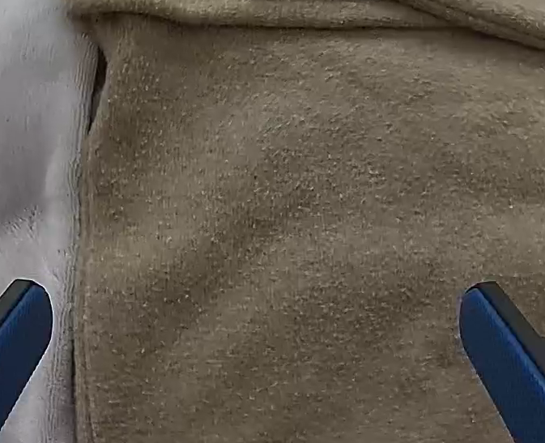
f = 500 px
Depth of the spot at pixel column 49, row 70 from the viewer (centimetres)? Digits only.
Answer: 21.6
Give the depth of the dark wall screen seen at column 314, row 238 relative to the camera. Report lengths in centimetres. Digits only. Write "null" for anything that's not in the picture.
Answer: null
